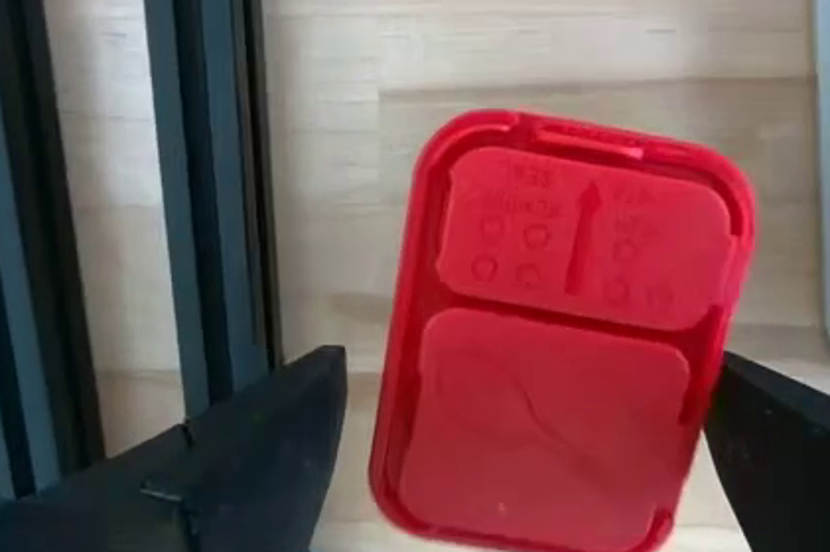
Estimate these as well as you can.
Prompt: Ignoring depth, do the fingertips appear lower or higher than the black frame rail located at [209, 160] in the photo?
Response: lower

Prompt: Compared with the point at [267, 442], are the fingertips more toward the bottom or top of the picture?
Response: top

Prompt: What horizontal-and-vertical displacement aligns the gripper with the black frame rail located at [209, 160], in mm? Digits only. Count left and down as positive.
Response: (+69, -27)

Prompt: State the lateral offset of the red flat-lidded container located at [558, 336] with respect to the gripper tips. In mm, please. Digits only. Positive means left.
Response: -4

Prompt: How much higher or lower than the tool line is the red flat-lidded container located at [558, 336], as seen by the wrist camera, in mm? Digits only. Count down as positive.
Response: -14

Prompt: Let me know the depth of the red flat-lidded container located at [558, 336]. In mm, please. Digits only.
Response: 94

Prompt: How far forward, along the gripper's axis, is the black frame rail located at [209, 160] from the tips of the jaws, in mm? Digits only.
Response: 53

